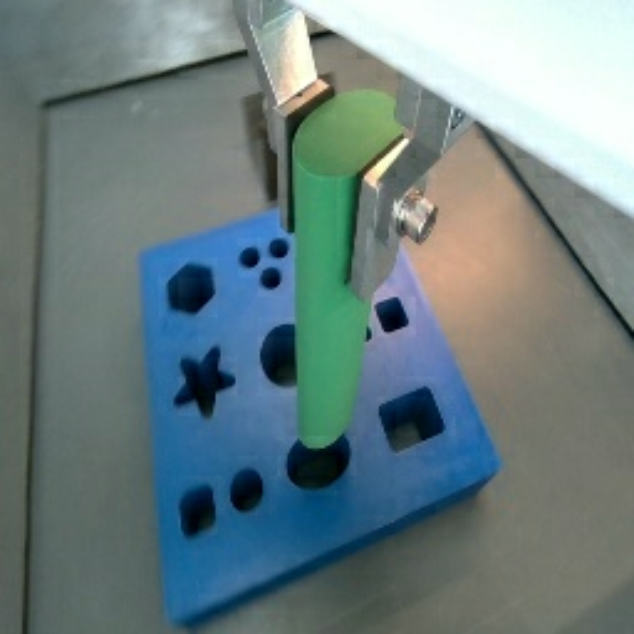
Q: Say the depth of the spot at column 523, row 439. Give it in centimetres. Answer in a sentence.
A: The estimated depth of the spot at column 523, row 439 from the camera is 32.5 centimetres.
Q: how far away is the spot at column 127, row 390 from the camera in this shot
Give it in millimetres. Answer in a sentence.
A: The spot at column 127, row 390 appears at a camera distance of 344 millimetres.
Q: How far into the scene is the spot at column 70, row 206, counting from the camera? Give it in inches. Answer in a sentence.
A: The camera sees the spot at column 70, row 206 at a depth of 17.4 inches.
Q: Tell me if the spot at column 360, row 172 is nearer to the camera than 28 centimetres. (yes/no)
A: Yes
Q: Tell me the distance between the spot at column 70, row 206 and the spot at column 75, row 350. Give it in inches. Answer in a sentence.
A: The estimated distance from the spot at column 75, row 350 to the spot at column 70, row 206 is 6.0 inches.
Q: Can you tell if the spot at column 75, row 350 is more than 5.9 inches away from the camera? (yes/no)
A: Yes
